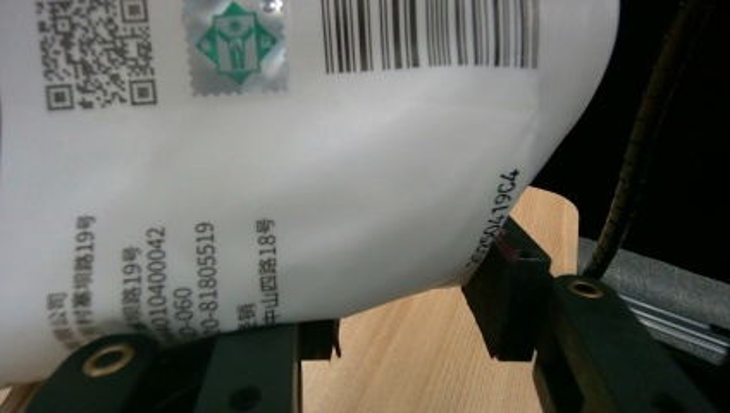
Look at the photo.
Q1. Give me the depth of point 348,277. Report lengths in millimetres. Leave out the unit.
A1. 63

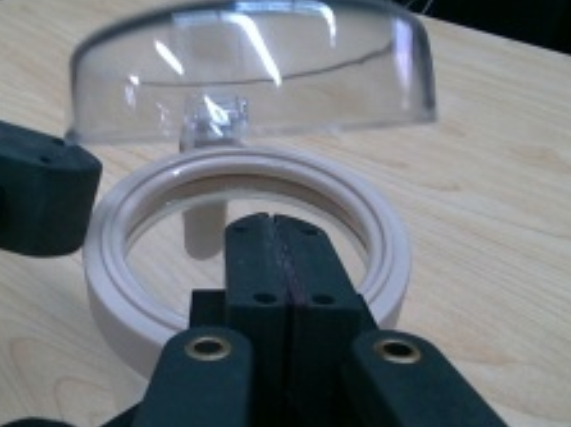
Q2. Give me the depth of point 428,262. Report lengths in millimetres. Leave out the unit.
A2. 271

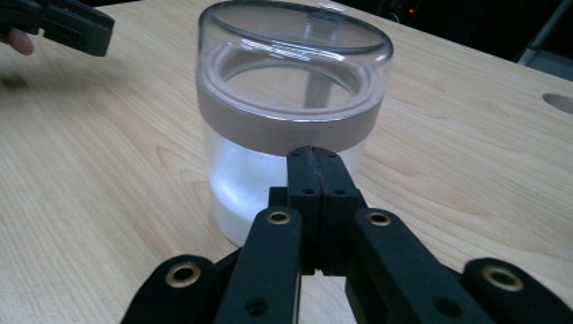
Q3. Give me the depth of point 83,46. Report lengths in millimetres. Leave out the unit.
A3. 220

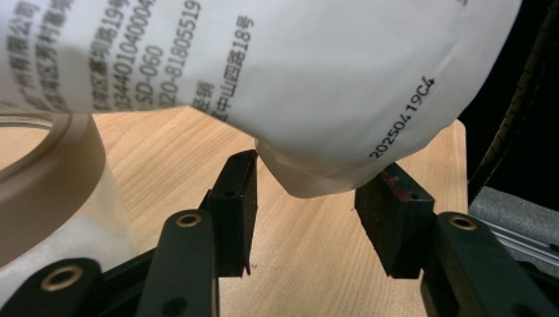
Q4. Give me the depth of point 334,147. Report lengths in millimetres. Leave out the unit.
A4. 71

